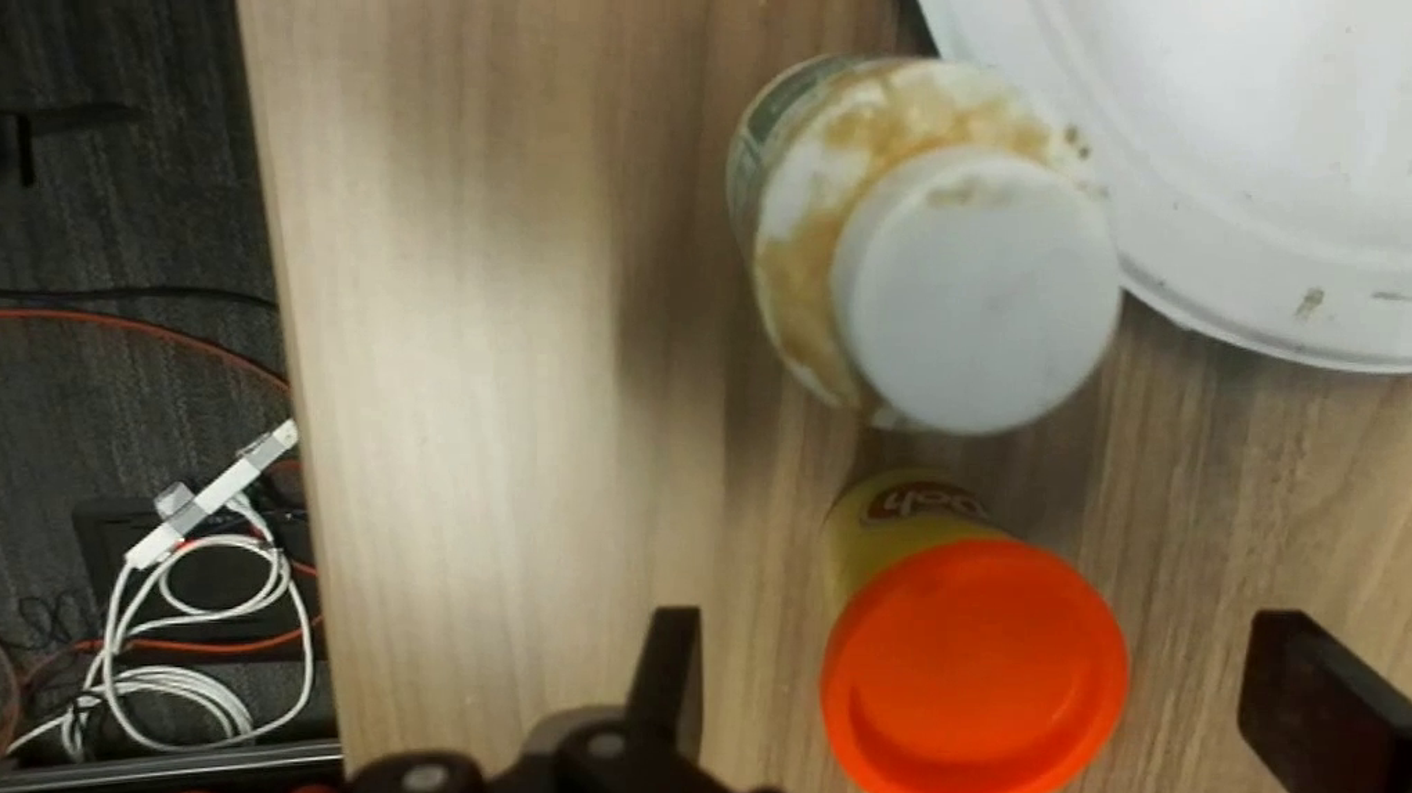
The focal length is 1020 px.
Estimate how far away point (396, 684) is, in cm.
21.6
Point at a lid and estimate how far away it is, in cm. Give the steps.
Pixel: (982, 706)
Opposite edges: (823, 709), (1126, 649)
Size in pixels = √((1126 − 823)² + (709 − 649)²) = 309 px
Physical size ≈ 5.0 cm
Distance from the camera = focal length × physical size ÷ size in pixels = 1020 × 5.0 ÷ 309 = 16.5 cm
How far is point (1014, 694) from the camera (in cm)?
17.0
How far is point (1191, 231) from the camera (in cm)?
17.4
